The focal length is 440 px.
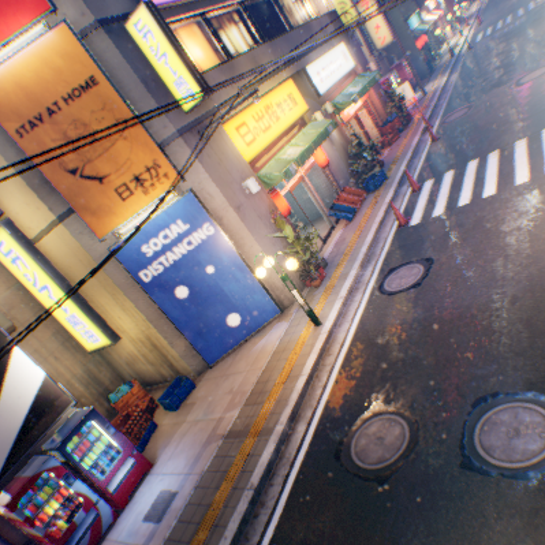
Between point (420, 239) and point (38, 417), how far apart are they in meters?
10.4

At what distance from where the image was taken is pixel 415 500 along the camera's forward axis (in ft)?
19.1

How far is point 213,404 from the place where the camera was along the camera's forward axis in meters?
11.0

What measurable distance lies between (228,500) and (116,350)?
25.4 feet

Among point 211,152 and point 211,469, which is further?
point 211,152

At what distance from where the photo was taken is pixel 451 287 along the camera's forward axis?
940 cm

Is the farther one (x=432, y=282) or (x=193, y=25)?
(x=193, y=25)

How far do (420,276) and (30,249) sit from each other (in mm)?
10439

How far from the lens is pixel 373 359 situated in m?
8.93

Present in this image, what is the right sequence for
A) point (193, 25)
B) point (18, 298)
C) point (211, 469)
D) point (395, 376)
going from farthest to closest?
point (193, 25)
point (18, 298)
point (211, 469)
point (395, 376)

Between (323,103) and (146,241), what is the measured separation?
440 inches

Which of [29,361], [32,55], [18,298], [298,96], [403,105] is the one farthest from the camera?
[403,105]

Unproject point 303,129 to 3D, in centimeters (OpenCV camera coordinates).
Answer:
(121, -544, 1680)

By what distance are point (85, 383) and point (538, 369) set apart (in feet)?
41.8

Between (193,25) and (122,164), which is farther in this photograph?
(193,25)

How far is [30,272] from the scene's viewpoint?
41.8ft

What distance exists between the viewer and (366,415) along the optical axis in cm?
772

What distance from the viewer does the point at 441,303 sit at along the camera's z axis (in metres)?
9.12

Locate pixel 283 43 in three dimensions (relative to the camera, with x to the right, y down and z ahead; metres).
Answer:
(0.44, -8.89, 17.23)

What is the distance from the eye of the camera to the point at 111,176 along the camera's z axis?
36.6 feet

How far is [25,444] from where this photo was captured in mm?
9065

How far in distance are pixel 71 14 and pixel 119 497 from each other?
11.1 m

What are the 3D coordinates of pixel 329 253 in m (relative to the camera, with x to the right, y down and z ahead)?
(1.95, -0.63, 14.82)
